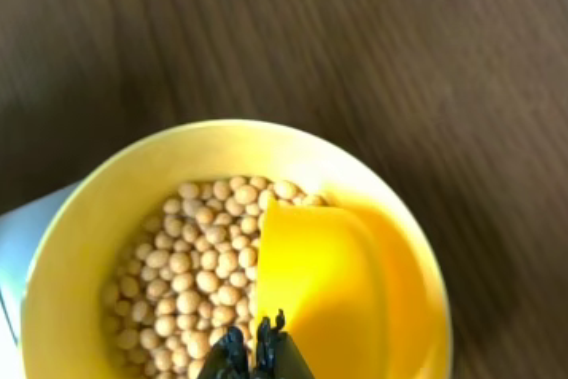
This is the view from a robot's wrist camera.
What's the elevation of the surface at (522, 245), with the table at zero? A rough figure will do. 0 cm
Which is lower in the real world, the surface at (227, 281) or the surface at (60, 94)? The surface at (60, 94)
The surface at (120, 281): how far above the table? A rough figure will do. 5 cm
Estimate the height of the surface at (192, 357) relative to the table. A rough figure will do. 5 cm
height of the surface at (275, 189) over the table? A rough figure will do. 5 cm
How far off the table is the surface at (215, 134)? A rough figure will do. 8 cm
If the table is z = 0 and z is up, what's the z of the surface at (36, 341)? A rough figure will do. 8 cm
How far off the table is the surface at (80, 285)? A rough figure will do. 6 cm
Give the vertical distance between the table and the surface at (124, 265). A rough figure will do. 5 cm
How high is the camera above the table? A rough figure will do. 23 cm
